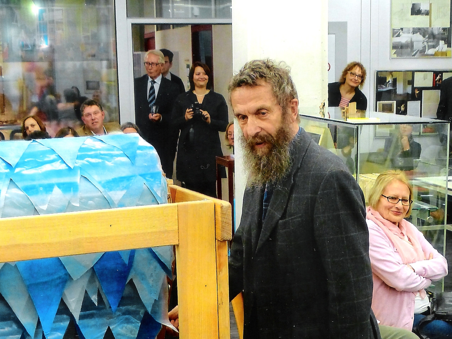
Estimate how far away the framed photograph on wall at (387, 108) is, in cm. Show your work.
Edges: (377, 107), (396, 107)
Physical size ≈ 22.3 cm
Apparent size = 396 − 377 = 19 px
Focal length ≈ 670 px
Depth = focal length × physical size ÷ apparent size = 670 × 22.3 ÷ 19 = 786.4 cm
